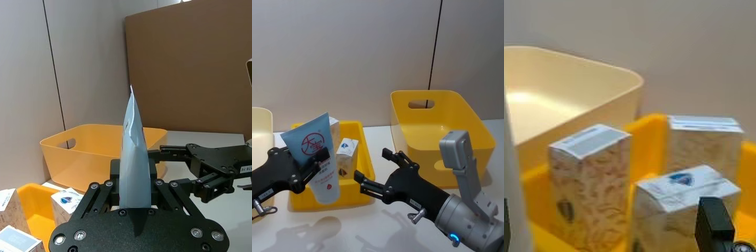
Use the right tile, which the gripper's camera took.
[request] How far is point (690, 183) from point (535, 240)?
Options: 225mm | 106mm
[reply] 106mm
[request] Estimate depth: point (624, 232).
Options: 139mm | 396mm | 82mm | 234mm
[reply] 396mm
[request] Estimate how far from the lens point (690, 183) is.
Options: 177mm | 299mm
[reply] 299mm
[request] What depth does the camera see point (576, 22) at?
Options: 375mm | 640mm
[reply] 640mm
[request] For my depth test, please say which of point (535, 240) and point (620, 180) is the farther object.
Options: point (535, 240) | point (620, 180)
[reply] point (620, 180)
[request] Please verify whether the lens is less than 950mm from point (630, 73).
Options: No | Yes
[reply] Yes
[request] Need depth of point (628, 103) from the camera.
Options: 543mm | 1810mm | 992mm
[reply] 543mm
